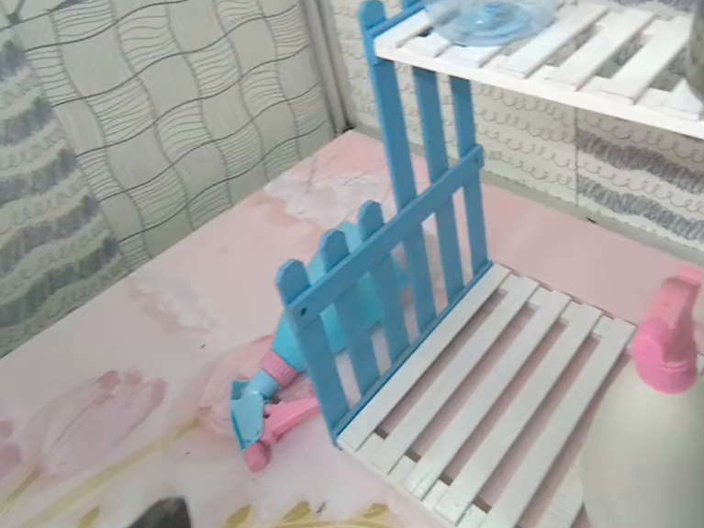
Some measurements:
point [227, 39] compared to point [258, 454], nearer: point [258, 454]
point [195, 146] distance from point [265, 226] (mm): 140
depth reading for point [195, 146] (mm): 803
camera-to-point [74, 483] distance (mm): 559
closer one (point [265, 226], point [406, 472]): point [406, 472]
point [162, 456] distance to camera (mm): 556
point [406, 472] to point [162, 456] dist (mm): 207
